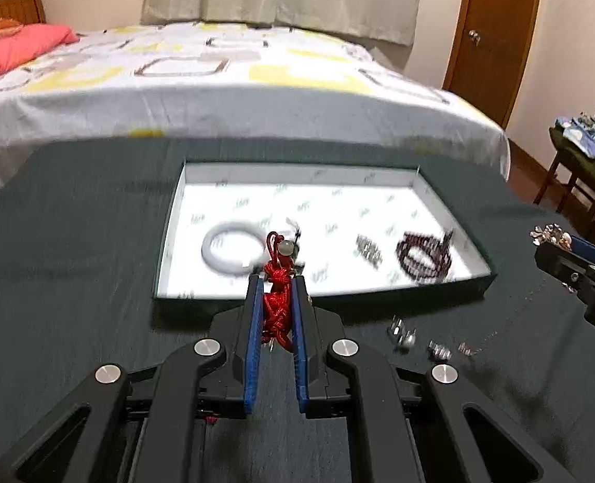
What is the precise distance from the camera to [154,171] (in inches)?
16.05

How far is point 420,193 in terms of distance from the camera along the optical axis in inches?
16.99

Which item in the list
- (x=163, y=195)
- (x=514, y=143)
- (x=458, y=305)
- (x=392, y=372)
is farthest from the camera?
(x=514, y=143)

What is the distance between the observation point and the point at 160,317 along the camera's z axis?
24.5 centimetres

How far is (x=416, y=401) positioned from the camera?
0.065 metres

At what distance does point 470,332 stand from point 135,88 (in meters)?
0.650

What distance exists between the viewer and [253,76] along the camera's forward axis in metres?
0.585

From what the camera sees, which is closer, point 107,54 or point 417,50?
point 107,54

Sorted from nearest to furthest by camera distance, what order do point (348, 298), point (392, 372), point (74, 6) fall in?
point (392, 372), point (348, 298), point (74, 6)

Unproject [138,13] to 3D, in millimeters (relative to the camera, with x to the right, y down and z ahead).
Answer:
(-955, -1360, 1394)

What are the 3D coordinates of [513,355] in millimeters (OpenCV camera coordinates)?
(216, 119, 253)

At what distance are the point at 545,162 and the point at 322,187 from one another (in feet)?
8.447

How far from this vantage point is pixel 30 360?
0.180 meters

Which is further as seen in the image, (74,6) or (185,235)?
(74,6)

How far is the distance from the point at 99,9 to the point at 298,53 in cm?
152.1

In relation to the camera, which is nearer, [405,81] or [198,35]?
[405,81]

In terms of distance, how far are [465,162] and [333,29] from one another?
142.6 centimetres

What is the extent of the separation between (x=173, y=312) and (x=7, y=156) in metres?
0.655

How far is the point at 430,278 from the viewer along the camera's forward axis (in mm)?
317

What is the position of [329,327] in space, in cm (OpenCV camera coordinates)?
(0.9, 2.5, 8.9)

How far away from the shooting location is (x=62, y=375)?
182 mm

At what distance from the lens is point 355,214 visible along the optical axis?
1.273 feet

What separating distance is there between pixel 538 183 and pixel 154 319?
266.6 centimetres
